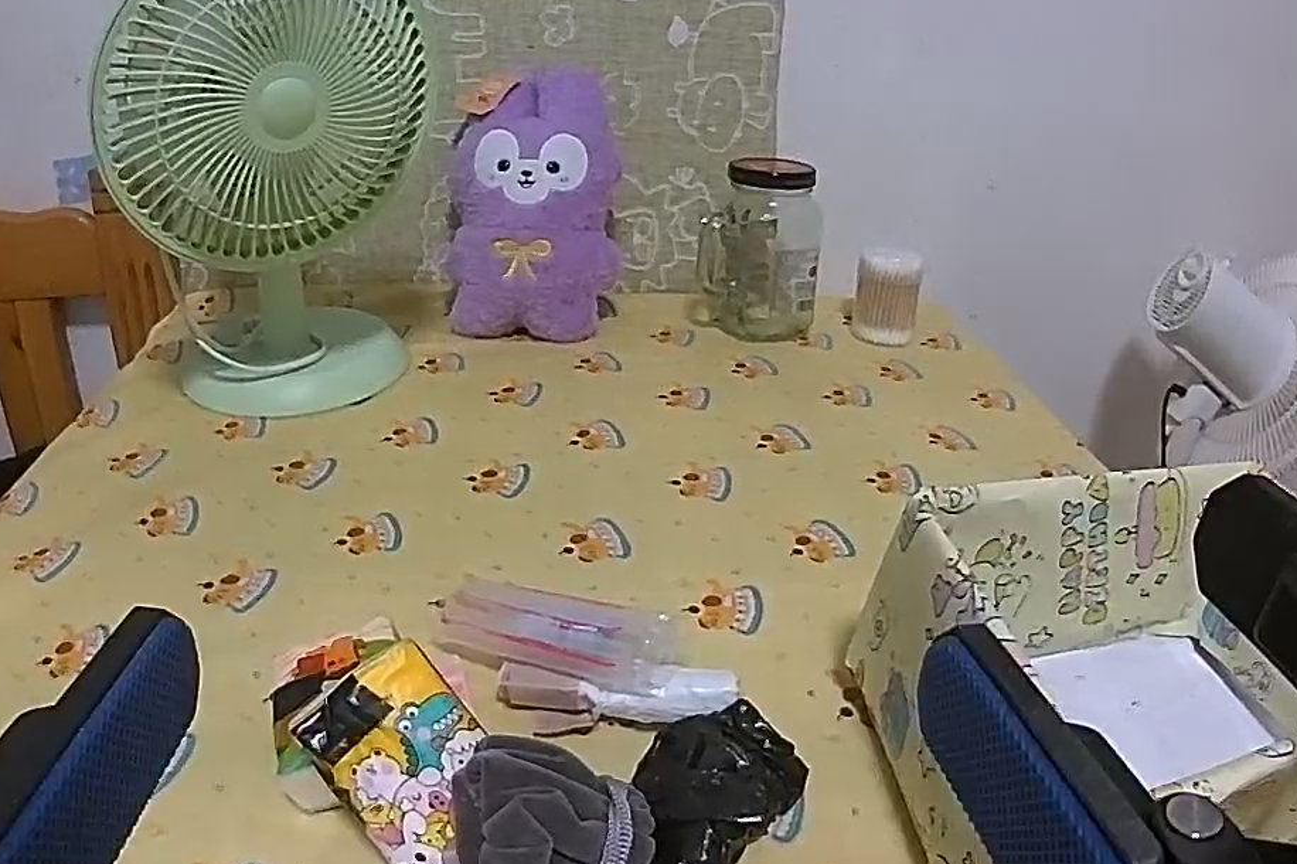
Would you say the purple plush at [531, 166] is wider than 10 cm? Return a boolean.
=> True
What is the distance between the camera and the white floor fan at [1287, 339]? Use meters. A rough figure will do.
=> Estimated at 0.65 m.
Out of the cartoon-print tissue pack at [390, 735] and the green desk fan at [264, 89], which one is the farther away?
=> The green desk fan, by depth.
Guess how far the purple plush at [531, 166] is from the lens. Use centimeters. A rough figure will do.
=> The camera is 69 cm from the purple plush at [531, 166].
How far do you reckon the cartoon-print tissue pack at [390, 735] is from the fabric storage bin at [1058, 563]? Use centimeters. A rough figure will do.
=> It comes to 26 cm.
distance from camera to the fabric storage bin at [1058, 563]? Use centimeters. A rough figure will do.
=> Estimated at 31 cm.
